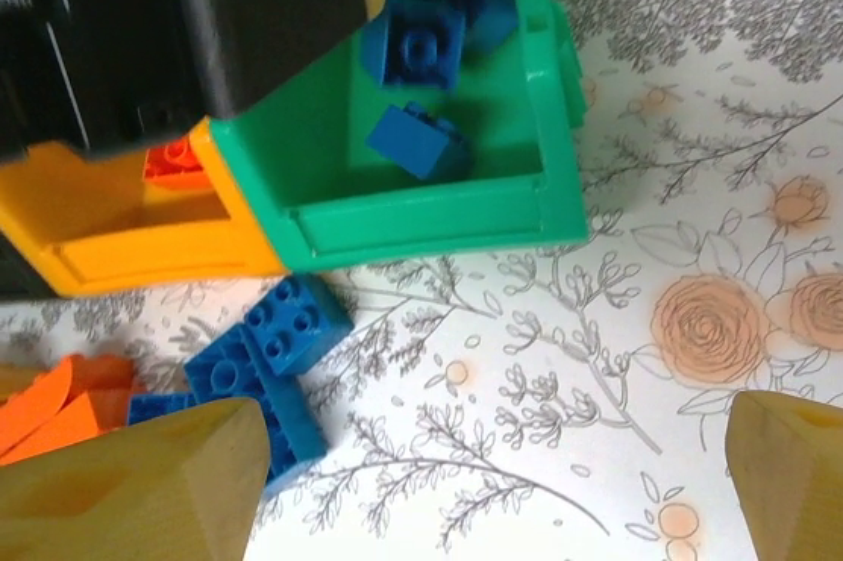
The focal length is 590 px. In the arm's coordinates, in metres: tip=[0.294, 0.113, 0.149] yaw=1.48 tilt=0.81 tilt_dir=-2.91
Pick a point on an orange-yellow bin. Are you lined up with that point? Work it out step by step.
Orange-yellow bin: at (88, 213)
Spot straight below the gripper: (611, 404)
Gap right in the picture: about -0.230 m
Gap up in the picture: about 0.088 m
Picture right, in the arm's axes = (cos(yaw), sin(yaw)) = (cos(1.48), sin(1.48)) = (0.091, 0.996)
Picture up, in the arm's axes = (-sin(yaw), cos(yaw)) = (-0.996, 0.091)
Move = gap right * picture right + gap up * picture up = -0.230 * (0.091, 0.996) + 0.088 * (-0.996, 0.091) = (-0.109, -0.221) m
Goal = tip + move = (0.294, 0.113) + (-0.109, -0.221) = (0.185, -0.108) m
Length of the move = sqrt((-0.109)^2 + (-0.221)^2) = 0.246 m
Lined up (within 0.02 m)? 0.246 >= 0.02, so no
